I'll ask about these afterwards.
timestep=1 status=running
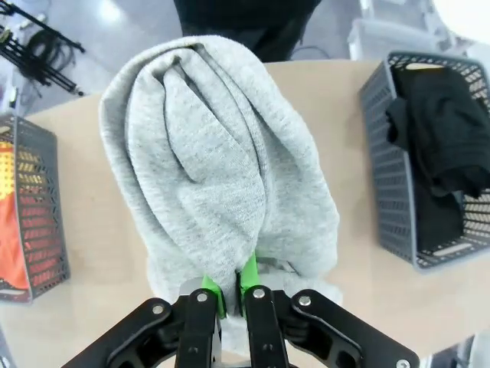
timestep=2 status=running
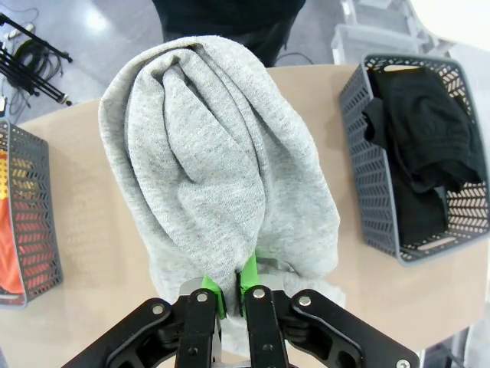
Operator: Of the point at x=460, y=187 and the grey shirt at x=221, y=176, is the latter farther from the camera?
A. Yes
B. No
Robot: B
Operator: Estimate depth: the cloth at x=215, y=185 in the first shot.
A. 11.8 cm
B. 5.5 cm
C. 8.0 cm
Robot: A
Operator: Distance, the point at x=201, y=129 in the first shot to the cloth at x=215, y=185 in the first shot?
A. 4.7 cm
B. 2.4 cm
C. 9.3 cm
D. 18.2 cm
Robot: B
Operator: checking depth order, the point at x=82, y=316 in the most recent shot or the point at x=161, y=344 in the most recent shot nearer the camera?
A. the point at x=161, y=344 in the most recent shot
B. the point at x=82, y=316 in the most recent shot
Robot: A
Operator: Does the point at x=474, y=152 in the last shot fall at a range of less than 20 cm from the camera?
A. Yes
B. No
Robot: B
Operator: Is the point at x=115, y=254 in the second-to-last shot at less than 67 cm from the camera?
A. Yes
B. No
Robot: A
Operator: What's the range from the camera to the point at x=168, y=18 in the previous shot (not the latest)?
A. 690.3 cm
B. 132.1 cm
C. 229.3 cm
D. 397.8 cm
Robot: B
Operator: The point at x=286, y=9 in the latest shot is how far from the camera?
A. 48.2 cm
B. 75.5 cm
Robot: A
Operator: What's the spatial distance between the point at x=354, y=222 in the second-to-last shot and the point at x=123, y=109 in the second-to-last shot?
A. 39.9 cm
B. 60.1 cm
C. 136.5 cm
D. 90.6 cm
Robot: A
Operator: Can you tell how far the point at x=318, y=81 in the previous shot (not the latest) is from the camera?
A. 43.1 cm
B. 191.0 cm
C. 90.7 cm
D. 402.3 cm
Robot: A
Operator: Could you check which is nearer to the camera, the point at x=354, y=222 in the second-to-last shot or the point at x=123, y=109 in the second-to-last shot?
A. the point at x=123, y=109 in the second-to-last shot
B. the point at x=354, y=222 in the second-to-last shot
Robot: A
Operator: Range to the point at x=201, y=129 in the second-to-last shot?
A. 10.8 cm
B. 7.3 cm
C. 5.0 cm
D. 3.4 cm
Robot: A
